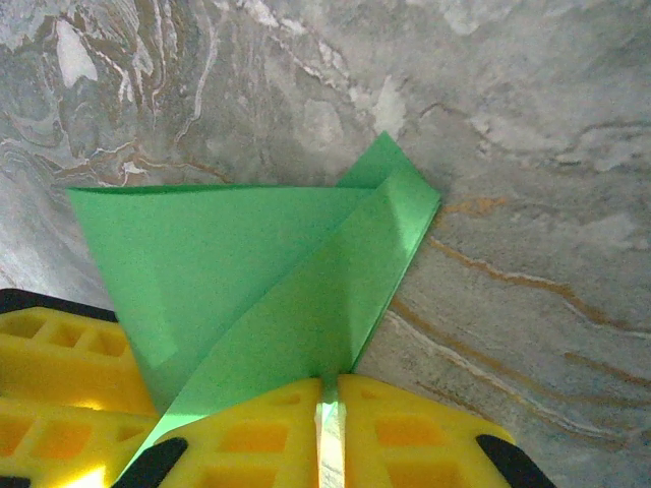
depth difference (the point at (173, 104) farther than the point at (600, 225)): 0.044 m
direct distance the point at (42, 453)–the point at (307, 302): 0.072 m
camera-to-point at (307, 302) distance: 0.081 m
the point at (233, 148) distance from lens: 0.089 m
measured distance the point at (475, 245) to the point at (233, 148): 0.056 m
